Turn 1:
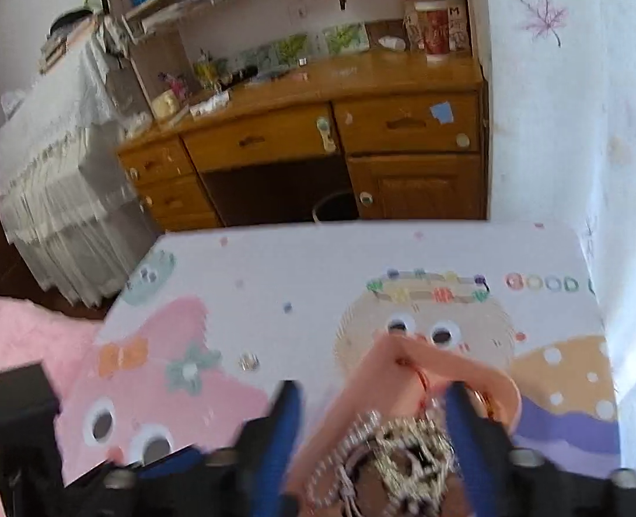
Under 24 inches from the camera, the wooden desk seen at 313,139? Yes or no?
no
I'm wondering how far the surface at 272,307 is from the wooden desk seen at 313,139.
23.3 inches
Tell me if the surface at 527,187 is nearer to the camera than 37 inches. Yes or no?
yes
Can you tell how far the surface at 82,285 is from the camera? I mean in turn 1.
63.2 inches
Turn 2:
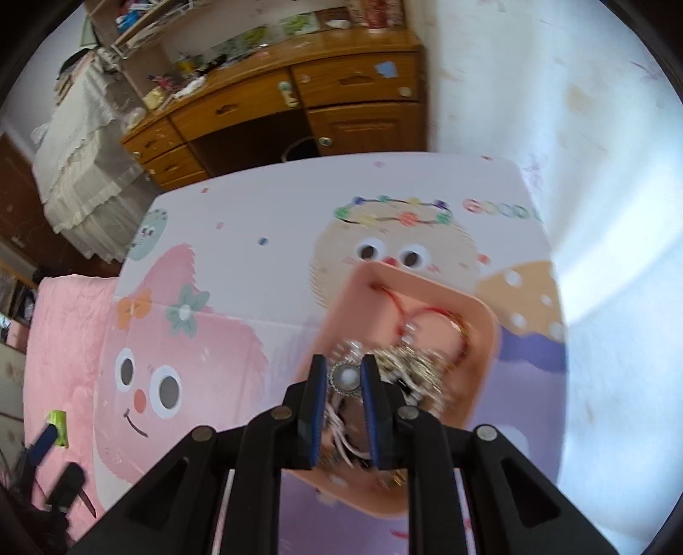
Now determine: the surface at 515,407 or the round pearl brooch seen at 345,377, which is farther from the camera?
the surface at 515,407
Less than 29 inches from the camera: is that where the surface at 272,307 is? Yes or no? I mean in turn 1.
yes
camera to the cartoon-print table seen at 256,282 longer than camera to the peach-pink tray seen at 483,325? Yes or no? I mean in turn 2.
yes
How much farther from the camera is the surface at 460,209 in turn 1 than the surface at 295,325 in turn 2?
24.6 inches
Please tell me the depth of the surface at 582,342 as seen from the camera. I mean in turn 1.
10.2 inches
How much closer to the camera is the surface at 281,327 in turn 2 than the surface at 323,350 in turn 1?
3.6 inches
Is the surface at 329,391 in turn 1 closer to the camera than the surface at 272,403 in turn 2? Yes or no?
no
